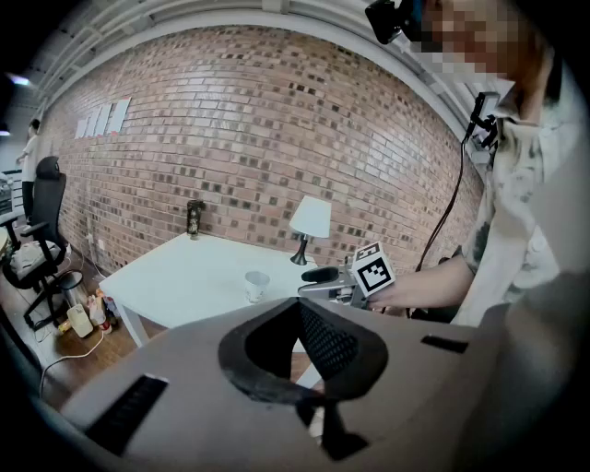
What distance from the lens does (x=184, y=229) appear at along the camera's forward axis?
0.761 meters

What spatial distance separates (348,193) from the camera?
0.864 m

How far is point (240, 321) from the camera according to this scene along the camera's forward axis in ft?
0.229

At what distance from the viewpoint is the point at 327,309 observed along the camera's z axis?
89 millimetres

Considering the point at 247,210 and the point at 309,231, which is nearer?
the point at 309,231

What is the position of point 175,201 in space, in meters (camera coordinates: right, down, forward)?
(-0.764, -0.205, 0.707)

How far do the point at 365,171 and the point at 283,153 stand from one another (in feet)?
1.814

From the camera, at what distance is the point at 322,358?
0.237 feet

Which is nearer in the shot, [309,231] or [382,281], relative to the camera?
[382,281]

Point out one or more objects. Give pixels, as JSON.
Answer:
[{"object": "cup", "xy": [256, 284]}]

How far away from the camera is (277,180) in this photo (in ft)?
2.546

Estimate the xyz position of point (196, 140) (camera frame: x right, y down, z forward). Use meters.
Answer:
(-0.594, -0.557, 0.633)

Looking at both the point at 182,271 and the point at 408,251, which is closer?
the point at 182,271

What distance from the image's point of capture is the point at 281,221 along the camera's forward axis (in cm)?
84.6

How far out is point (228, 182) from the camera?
2.410ft

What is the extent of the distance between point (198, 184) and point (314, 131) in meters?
0.769

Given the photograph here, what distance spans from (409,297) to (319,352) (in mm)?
254

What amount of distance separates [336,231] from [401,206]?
24.35 inches
